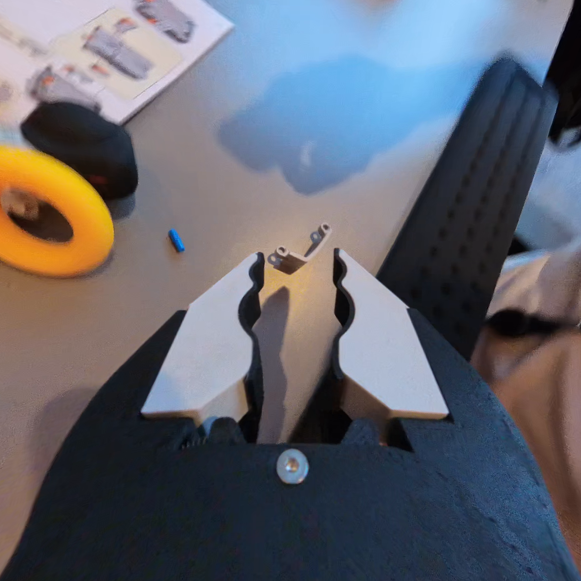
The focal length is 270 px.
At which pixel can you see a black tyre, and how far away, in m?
[82,148], 0.136 m

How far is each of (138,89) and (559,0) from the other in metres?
0.642

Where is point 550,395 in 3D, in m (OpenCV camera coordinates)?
(0.196, 0.078, 0.200)

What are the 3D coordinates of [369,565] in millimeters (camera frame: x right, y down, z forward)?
(12, 40, 41)

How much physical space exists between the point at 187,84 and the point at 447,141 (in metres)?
0.253

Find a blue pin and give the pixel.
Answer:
[176, 241]

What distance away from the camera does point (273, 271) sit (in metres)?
0.202

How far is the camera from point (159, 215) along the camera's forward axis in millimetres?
186

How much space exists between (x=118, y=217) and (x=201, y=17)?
18.7 cm

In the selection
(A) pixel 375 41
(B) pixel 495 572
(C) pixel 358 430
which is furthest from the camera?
(A) pixel 375 41

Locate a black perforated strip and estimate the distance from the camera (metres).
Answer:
(466, 217), 0.234 metres

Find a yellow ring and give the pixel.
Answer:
[93, 234]

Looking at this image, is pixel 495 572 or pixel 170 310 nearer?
pixel 495 572

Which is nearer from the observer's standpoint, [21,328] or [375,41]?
[21,328]

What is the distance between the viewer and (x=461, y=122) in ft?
0.892

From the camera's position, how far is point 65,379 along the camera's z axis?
0.159m

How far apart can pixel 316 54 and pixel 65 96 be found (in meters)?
0.207

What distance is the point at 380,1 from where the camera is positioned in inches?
10.92

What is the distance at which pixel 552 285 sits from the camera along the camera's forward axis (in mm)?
238

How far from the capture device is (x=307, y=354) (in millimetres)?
199

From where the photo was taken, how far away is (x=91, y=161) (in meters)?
0.139
